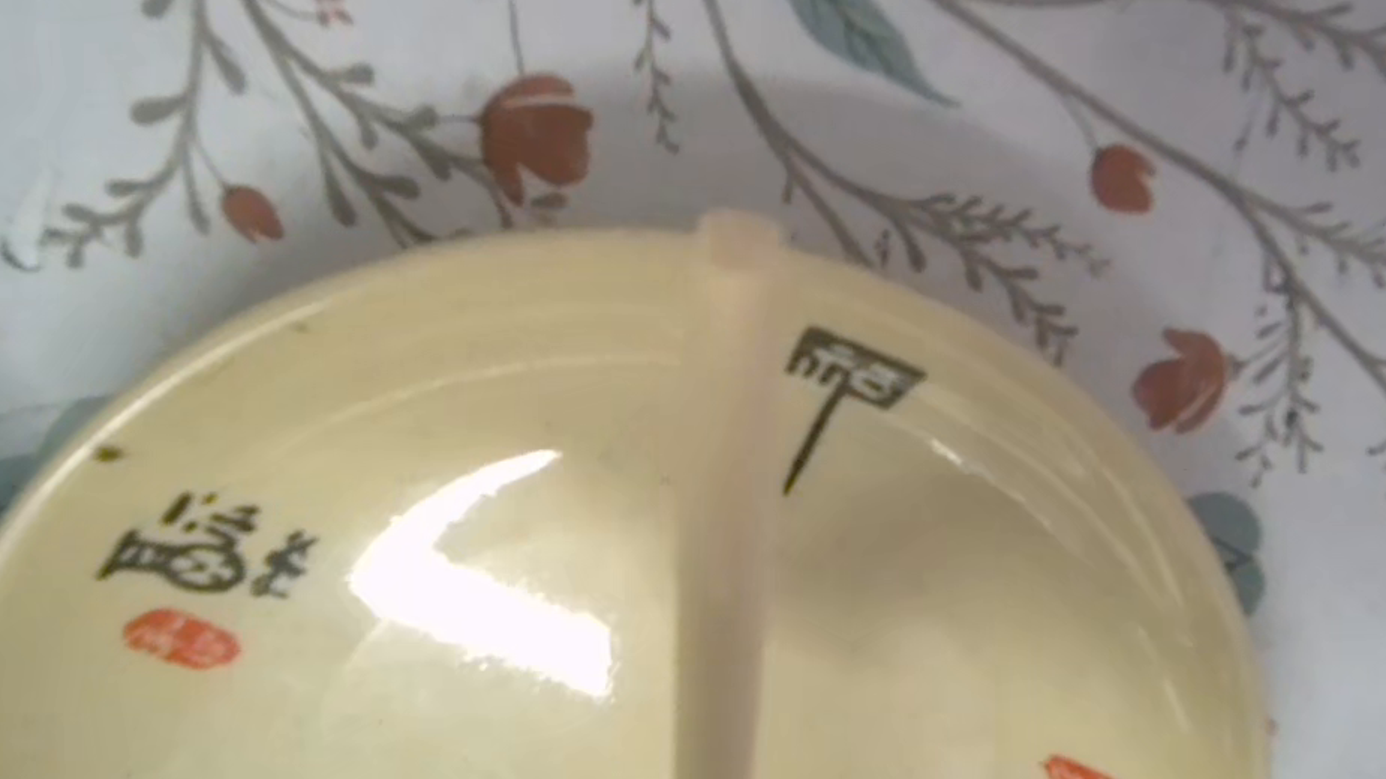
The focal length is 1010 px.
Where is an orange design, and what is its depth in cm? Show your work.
Pixel: (162, 634)
Edges: (131, 621), (235, 659)
Size in pixels = sqrt((235 - 131)**2 + (659 - 621)**2) = 111 px
True size ~ 1.2 cm
Depth = focal length * true size / size in pixels = 1010 * 1.2 / 111 = 10.9 cm
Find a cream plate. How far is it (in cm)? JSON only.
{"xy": [292, 740], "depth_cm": 12.2}
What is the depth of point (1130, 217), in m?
0.112
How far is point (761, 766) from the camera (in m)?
0.127
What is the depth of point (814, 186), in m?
0.108
